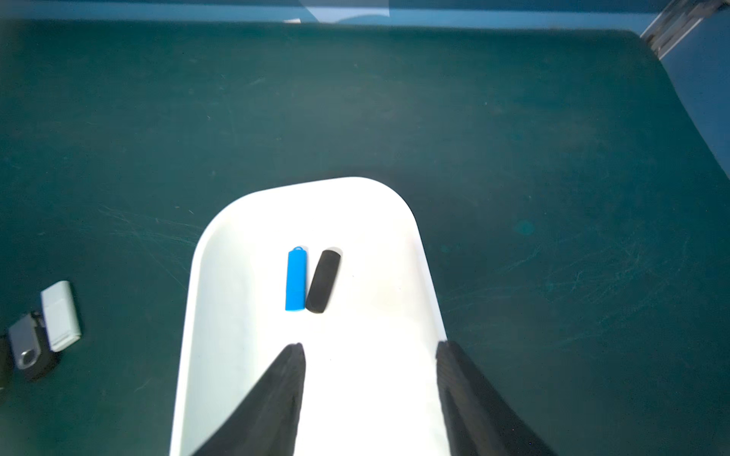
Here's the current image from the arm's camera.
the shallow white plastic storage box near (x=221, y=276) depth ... 20.7cm
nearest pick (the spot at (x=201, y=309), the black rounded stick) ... the spot at (x=201, y=309)
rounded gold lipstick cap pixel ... rounded gold lipstick cap not found
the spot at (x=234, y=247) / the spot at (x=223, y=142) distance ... 16.3cm
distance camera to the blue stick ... 23.9cm
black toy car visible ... no
